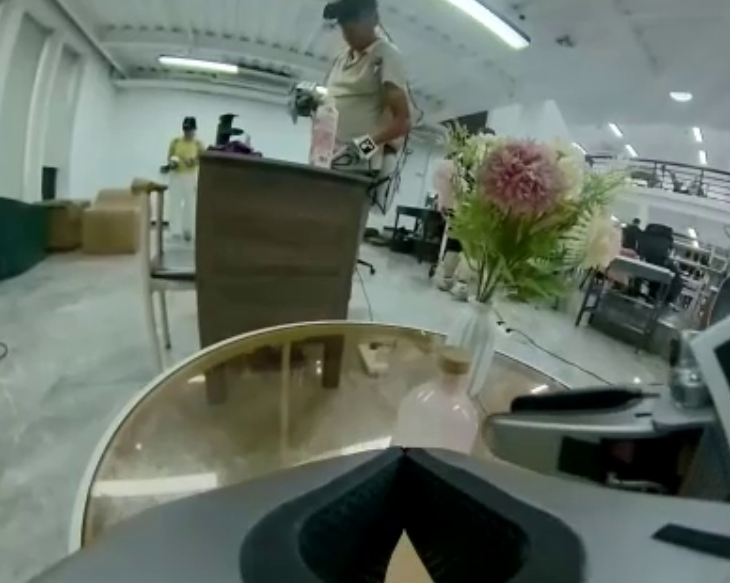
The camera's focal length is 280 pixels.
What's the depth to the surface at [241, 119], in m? 4.192m.
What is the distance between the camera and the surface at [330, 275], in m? 0.876m.
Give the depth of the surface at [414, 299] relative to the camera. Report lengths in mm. 2379mm.
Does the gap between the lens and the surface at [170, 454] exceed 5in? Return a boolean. True
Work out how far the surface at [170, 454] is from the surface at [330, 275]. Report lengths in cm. 67.0cm.
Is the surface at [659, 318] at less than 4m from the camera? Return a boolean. True
